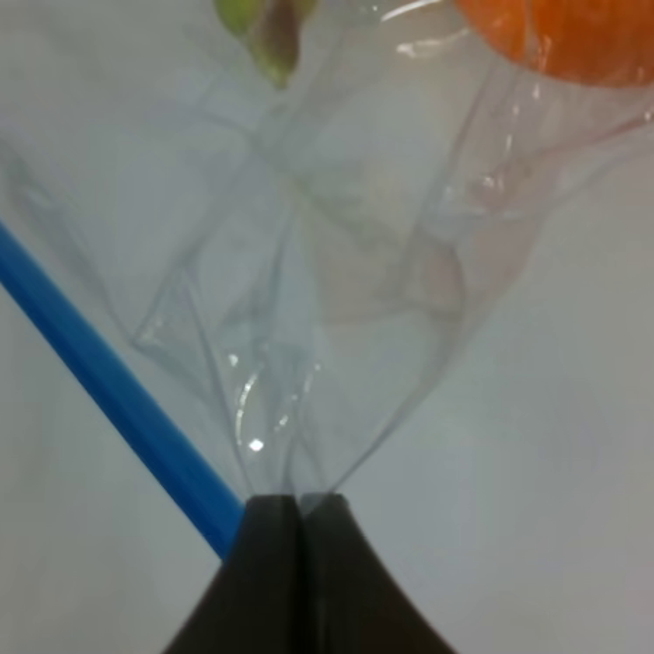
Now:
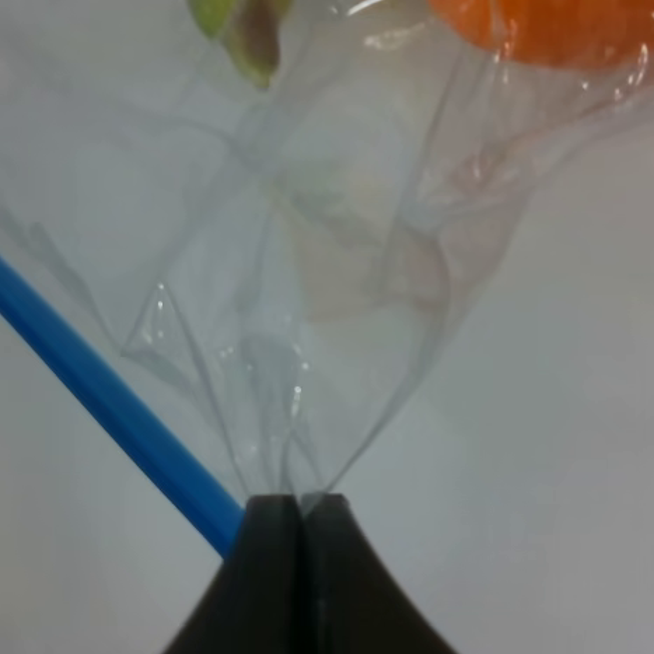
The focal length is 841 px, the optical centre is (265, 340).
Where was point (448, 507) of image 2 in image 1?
[480, 518]
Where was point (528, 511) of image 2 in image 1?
[561, 523]
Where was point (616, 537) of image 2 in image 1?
[650, 549]
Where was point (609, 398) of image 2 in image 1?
[643, 410]
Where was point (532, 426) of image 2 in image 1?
[565, 438]
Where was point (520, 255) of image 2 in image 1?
[552, 267]
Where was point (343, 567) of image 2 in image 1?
on the gripper
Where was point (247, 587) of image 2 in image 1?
on the gripper
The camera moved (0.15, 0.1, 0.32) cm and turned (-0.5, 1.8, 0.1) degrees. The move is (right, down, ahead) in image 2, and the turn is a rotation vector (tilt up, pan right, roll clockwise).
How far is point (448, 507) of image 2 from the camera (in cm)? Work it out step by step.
Same point in image 1: (480, 518)
Lens distortion: small
With the camera's turn undone = (480, 518) rotated by (0.5, -1.8, -0.1) degrees = (452, 509)
Shift in x = 452 − 448 = 4 px, too small to triangulate
Depth by eye ≈ 24.7 cm
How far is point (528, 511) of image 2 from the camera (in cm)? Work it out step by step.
Same point in image 1: (561, 523)
Lens distortion: small
With the camera's turn undone = (561, 523) rotated by (0.5, -1.8, -0.1) degrees = (531, 513)
Shift in x = 531 − 528 = 3 px, too small to triangulate
Depth by eye ≈ 23.0 cm
